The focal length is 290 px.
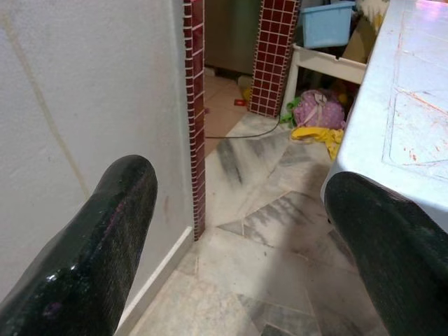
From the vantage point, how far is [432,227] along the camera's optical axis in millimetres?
66

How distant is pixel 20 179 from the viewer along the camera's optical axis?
0.360 metres

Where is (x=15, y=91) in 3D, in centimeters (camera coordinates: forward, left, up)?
(32.0, 24.1, 8.9)

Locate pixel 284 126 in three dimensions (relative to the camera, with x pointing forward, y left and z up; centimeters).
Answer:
(154.0, -31.0, 23.4)

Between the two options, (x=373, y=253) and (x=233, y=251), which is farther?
(x=233, y=251)

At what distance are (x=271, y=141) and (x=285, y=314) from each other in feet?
2.719

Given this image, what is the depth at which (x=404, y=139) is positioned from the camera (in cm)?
24.6

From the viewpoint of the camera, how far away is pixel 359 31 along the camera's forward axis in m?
1.277

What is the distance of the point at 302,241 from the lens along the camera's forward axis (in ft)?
3.320

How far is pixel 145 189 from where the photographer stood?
0.296ft

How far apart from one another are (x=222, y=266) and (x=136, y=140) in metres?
0.561

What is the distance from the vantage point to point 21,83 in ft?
1.060

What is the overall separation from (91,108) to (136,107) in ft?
0.332

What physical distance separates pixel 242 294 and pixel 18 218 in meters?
0.673

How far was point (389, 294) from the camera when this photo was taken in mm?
72

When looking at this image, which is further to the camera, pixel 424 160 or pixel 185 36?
pixel 185 36

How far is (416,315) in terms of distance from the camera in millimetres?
64

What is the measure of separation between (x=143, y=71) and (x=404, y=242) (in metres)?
0.512

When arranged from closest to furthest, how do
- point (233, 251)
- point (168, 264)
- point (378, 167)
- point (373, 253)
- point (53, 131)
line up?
point (373, 253) < point (378, 167) < point (53, 131) < point (168, 264) < point (233, 251)

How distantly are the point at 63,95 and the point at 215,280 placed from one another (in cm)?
71.1

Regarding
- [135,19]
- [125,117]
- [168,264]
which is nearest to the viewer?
[135,19]

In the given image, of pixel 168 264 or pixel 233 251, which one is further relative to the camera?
pixel 233 251

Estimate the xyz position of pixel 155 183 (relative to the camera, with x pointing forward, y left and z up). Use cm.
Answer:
(10.1, 2.6, -0.5)
